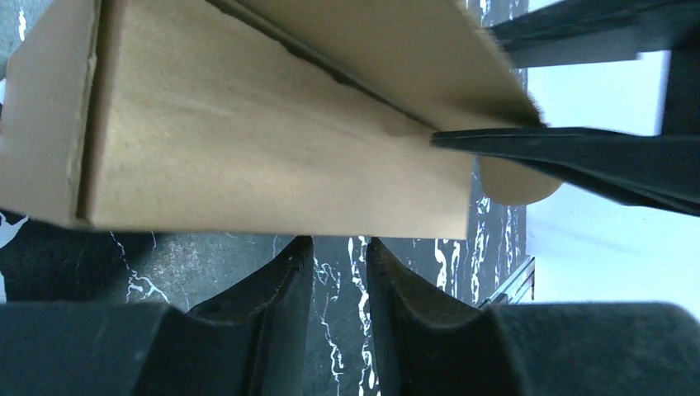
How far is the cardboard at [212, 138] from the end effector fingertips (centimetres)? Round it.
8 centimetres
